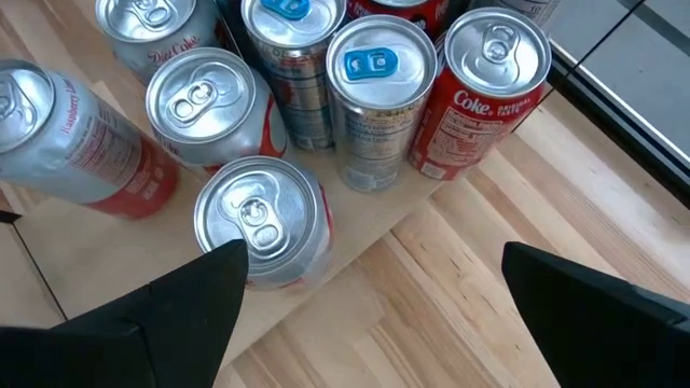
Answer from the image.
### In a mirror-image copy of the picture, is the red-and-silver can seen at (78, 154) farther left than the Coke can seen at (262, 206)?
No.

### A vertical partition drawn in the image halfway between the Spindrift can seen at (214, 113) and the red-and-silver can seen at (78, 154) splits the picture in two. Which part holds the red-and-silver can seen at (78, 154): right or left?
Left.

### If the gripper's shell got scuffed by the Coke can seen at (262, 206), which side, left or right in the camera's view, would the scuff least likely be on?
Right.

